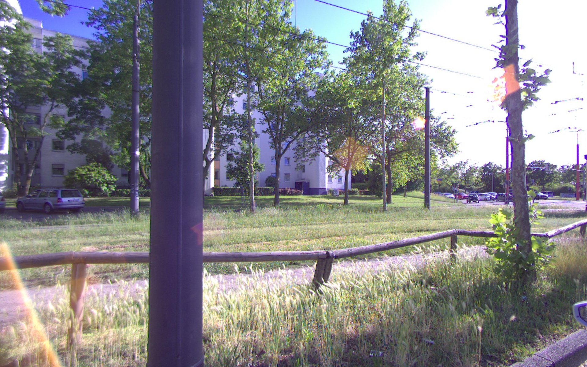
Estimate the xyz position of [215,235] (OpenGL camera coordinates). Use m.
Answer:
(-2.11, -1.26, -7.92)

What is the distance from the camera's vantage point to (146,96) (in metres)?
1.81

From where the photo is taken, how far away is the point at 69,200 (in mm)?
17765

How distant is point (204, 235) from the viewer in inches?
316

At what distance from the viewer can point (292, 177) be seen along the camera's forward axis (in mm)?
53711

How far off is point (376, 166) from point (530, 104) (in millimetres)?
38232

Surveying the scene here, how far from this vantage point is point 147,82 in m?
1.86

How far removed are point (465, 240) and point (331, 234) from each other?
12.1 ft

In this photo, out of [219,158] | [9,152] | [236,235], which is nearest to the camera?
[236,235]

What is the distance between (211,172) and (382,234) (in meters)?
35.3

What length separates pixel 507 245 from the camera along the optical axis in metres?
4.42

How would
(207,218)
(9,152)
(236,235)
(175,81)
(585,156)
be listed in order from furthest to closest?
(9,152) → (585,156) → (207,218) → (236,235) → (175,81)

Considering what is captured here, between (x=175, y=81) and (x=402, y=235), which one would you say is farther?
(x=402, y=235)

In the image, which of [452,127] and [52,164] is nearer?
[452,127]

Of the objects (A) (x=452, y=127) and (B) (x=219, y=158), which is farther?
(B) (x=219, y=158)

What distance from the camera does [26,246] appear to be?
249 inches

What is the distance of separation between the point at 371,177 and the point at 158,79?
48.2 metres

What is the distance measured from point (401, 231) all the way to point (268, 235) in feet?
13.7

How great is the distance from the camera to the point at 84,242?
7.26 meters

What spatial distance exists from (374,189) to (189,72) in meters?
50.0

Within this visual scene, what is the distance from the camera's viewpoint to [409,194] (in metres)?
55.2

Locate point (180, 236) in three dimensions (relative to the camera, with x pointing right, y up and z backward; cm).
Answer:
(-297, -125, -773)

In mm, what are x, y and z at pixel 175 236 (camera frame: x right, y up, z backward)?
(-3122, -1278, -7829)
